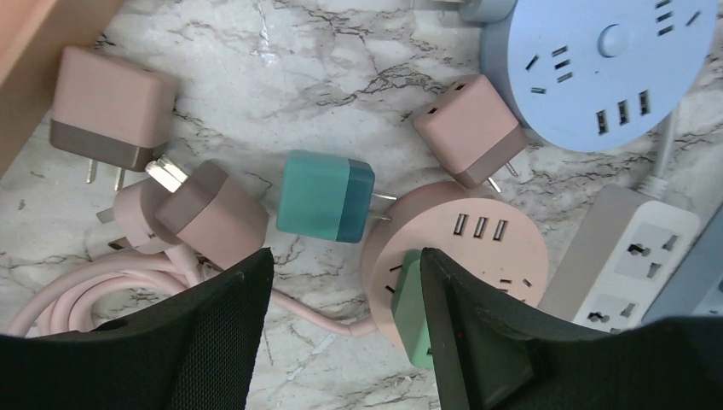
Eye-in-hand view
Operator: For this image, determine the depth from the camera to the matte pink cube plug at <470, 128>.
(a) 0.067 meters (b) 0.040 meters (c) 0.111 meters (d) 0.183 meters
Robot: d
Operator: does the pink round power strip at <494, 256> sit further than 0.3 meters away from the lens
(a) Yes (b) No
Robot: b
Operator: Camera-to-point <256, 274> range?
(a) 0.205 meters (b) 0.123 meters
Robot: b
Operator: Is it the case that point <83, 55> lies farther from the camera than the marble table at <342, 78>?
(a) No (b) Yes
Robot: a
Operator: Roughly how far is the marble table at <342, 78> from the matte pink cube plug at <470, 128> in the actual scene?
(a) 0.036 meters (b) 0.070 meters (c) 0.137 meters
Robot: b
